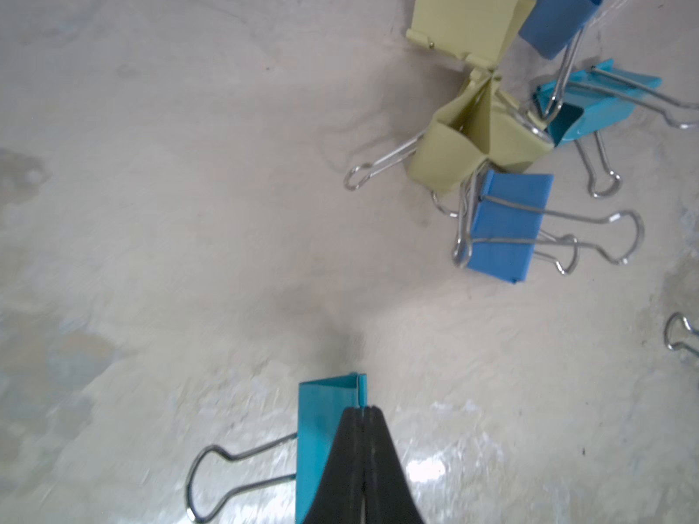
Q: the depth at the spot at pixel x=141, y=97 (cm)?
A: 14.8cm
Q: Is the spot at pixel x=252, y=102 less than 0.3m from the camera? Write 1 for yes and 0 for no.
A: 1
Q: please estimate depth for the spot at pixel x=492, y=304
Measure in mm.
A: 164mm
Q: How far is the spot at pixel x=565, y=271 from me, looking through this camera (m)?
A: 0.168m
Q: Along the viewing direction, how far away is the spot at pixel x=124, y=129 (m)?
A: 0.147m
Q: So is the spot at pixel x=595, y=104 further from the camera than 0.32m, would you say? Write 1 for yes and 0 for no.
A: 0
